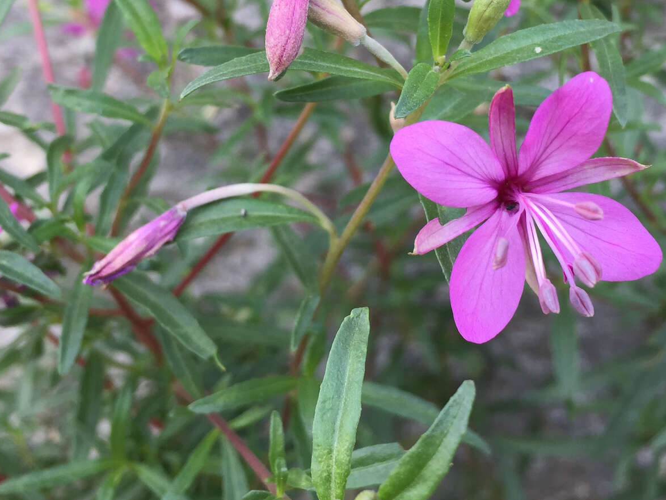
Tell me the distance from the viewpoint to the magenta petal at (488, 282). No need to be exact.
approximately 5 inches

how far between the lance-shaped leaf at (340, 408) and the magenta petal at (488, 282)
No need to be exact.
approximately 1 inch

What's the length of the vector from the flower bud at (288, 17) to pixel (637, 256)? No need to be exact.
approximately 2 inches

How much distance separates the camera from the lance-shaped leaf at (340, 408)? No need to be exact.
approximately 5 inches

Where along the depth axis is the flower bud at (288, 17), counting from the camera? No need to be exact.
approximately 5 inches

